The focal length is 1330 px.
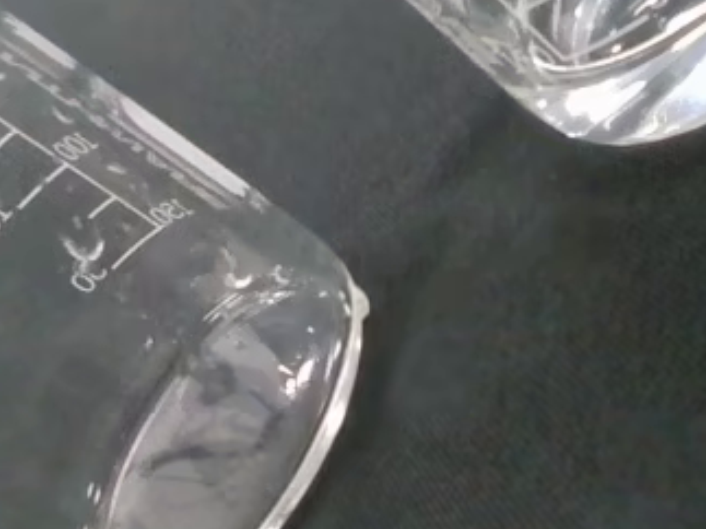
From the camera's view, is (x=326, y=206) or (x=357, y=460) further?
(x=326, y=206)

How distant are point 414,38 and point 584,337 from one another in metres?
0.096

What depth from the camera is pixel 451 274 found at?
17.7cm

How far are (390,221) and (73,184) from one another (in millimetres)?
53

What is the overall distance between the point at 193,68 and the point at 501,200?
14.8cm

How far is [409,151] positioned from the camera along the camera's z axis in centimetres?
20.7

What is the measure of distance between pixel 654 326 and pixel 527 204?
0.037 metres

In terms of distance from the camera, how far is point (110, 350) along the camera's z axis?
0.166 meters

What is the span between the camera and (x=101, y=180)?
0.163 m

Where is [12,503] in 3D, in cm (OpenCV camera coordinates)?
(-4.1, 2.9, 16.9)

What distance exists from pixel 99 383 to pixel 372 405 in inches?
1.33

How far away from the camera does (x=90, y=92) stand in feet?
0.547

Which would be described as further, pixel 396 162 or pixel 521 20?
pixel 396 162

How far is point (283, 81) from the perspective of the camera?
0.264 m

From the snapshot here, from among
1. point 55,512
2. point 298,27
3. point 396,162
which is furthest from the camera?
point 298,27

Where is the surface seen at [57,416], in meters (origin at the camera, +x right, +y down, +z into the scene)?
(-0.035, 0.018, 0.166)

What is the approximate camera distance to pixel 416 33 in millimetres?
231

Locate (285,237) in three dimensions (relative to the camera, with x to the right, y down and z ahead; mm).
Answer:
(-9, -4, 182)

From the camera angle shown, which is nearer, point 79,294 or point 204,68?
point 79,294

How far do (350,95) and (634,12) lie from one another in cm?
9.6

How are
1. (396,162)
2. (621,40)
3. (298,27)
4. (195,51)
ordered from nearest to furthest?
(621,40), (396,162), (298,27), (195,51)

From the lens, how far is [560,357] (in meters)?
0.150

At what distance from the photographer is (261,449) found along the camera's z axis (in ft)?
0.563
